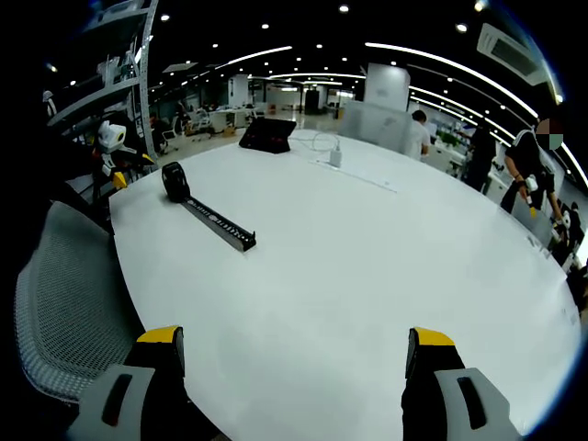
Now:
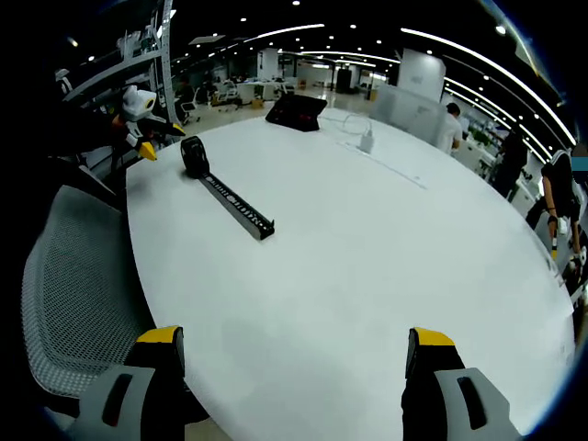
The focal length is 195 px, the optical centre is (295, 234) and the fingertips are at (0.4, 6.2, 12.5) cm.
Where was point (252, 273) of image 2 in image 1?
[238, 282]
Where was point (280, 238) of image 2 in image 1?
[263, 251]
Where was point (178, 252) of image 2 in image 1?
[166, 268]
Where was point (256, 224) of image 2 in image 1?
[239, 237]
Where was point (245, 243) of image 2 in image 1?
[229, 256]
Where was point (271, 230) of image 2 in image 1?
[253, 242]
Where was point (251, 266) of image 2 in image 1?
[236, 278]
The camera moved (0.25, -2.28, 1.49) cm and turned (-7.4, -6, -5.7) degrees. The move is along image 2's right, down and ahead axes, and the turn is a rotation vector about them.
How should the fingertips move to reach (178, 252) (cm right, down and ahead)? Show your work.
Match in image 1: (166, 268)
Lens distortion: too large to triangulate
Depth: about 24.1 cm
Right of the camera: about -16.7 cm
Down from the camera: about 2.5 cm
Offset = (right, down, depth) - fingertips = (-16.7, 2.5, 24.1) - (0.4, 6.2, 12.5) = (-17.1, -3.7, 11.6) cm
Is that point where the fingertips would close? no
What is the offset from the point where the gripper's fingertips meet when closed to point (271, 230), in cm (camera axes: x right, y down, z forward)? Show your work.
Match in image 1: (253, 242)
Lens distortion: small
Corrected for the turn = (253, 242) rotated by (7.4, 6, 5.7) degrees = (275, 214)
Shift in y = 214 - 230 = -16 px
Pixels from centre = 214 - 234 = -20 px
Depth = (focal length * move down - pixels from centre * move ahead) / shift = (195 * (-2.28) - (-20) * 1.49) / (-16) = (-444.6 - (-29.8)) / (-16) = -414.8 / (-16) = 25.9 cm
Right of the camera = (x - centre x) * depth / focal length = (271 - 295) * 25.9 / 195 = -3.2 cm
Down from the camera = (y - centre y) * depth / focal length = (230 - 234) * 25.9 / 195 = -0.5 cm
Offset = (right, down, depth) - fingertips = (-3.2, -0.5, 25.9) - (0.4, 6.2, 12.5) = (-3.6, -6.7, 13.4) cm
Is that point where the fingertips would close? no
